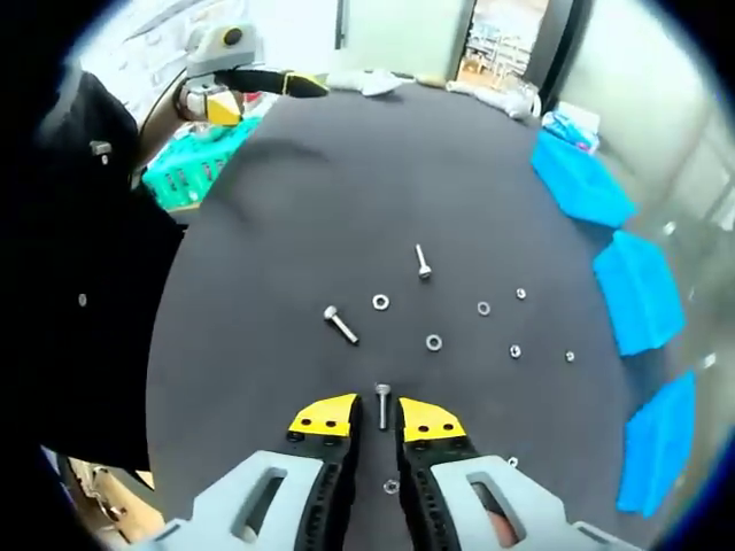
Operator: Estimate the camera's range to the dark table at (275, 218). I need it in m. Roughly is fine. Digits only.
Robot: 0.18
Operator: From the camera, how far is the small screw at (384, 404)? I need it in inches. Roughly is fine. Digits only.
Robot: 5
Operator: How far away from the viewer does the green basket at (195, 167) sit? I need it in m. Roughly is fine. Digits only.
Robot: 0.95
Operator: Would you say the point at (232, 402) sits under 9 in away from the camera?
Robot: yes
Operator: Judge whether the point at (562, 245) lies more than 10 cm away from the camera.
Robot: yes
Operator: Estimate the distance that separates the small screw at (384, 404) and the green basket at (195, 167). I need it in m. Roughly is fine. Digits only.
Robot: 1.50
